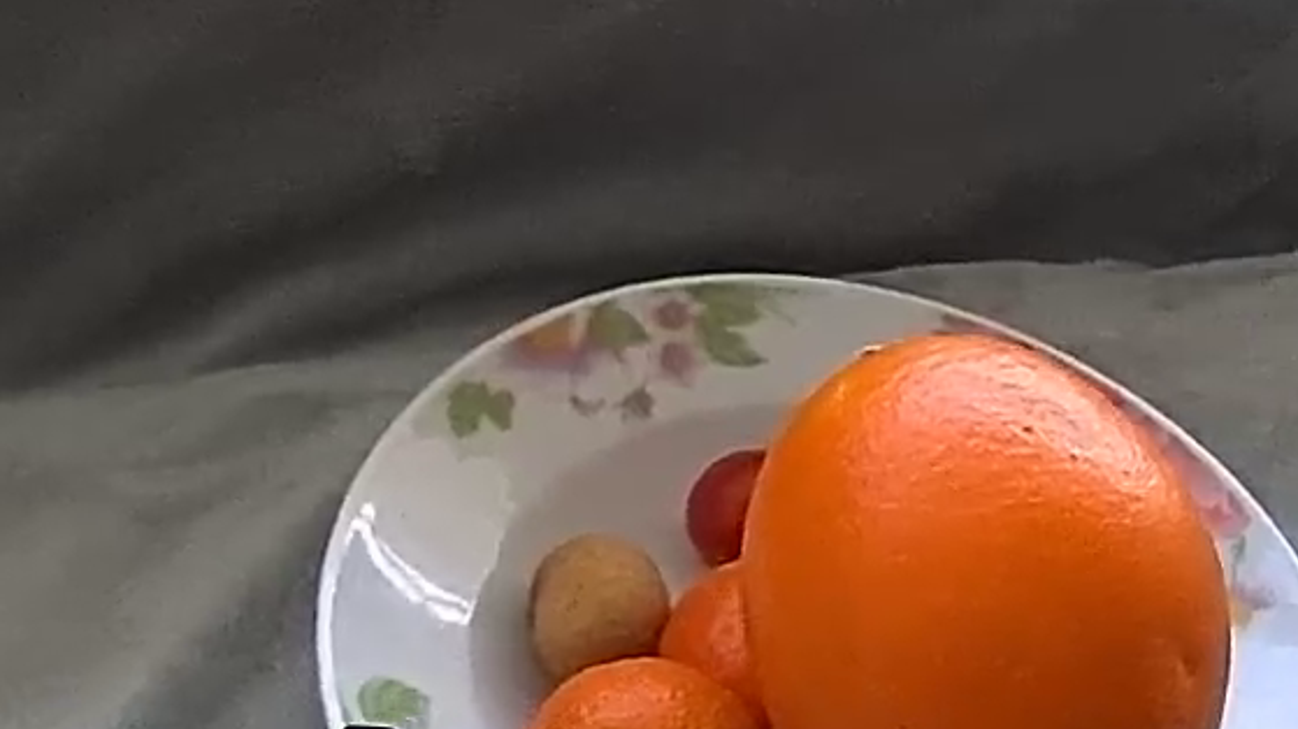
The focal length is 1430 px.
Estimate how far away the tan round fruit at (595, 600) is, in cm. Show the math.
Real span ≈ 2.4 cm
Endpoints: (527, 624), (661, 578)
Span in pixels = √((661 - 527)² + (624 - 578)²) = 142 px
Distance = focal length · real span / span in pixels = 1430 · 2.4 / 142 = 24.2 cm
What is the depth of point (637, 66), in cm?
31.4
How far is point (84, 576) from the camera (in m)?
0.230
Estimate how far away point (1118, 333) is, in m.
0.364
